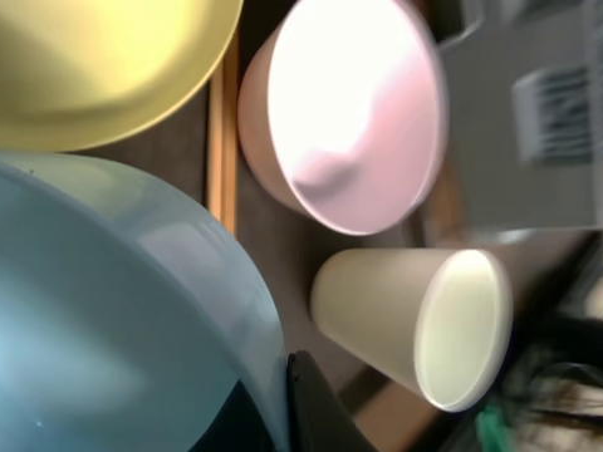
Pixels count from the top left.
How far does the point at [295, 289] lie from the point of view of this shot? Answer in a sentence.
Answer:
The depth of the point at [295, 289] is 0.242 meters.
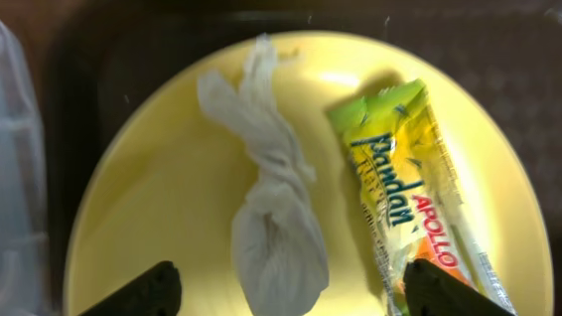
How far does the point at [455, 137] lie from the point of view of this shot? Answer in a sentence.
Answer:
The depth of the point at [455, 137] is 0.149 meters.
